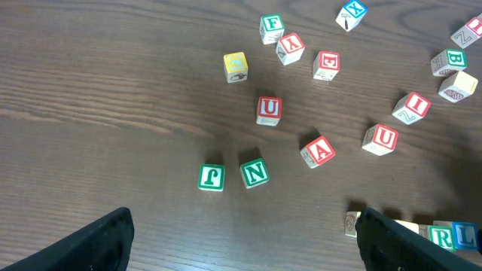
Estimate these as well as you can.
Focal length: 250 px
Q: What is the distance that the fingertips are from the red-faced cube at 317,153 in centimeters? Number only.
A: 24.1
Q: How far laterally do the gripper fingers have to travel to be aligned with the green-lettered cube at 212,173 in centimeters? Number only. Use signs: + is right.
A: -3.7
Q: In the approach direction, what's the distance between the fingertips and the green-lettered cube at 212,173 in centimeters? Number only.
A: 18.0
